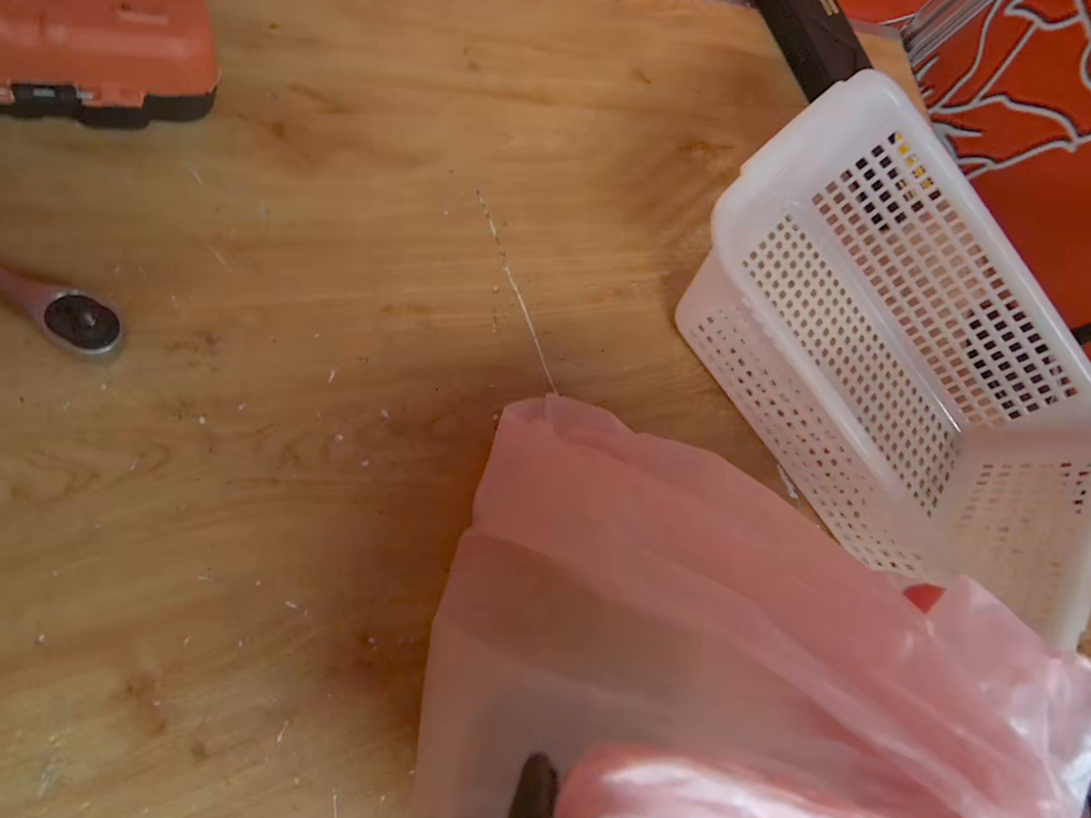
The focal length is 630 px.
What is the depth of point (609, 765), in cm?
8.6
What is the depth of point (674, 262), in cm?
47.4
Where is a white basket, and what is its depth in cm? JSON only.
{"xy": [869, 322], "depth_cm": 55.4}
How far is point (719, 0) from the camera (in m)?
0.58
